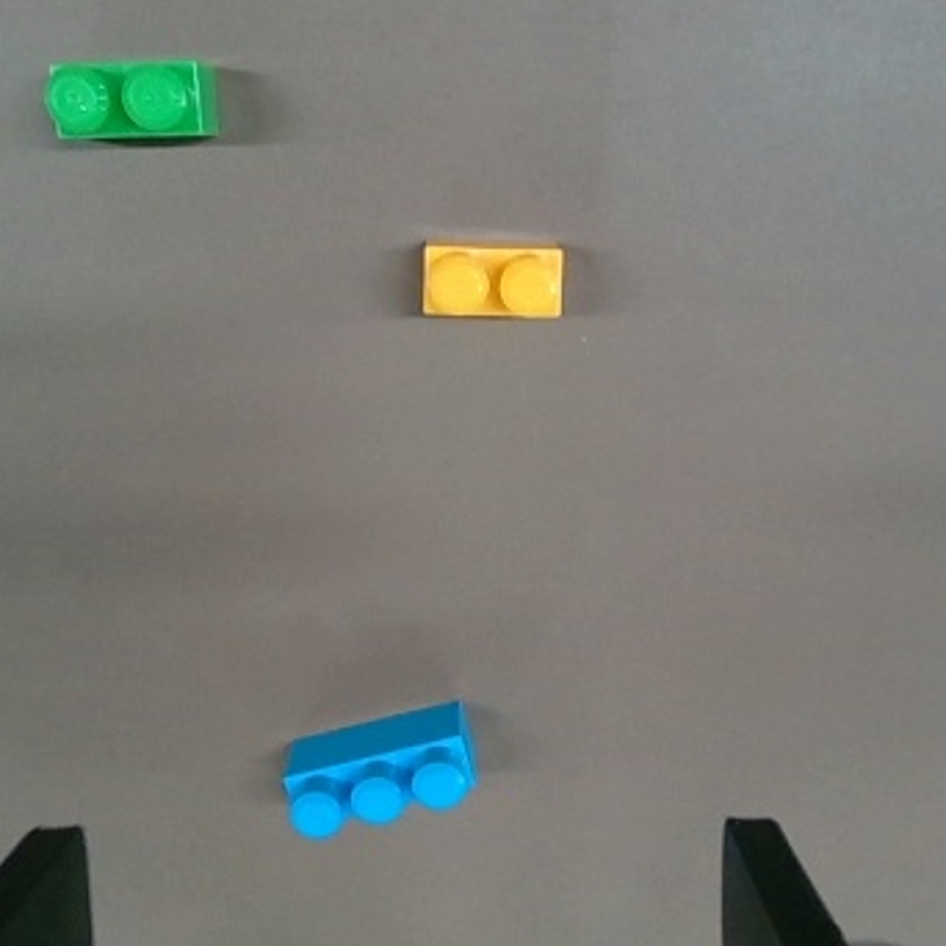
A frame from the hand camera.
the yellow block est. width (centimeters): 3.2
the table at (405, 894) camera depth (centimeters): 61.8
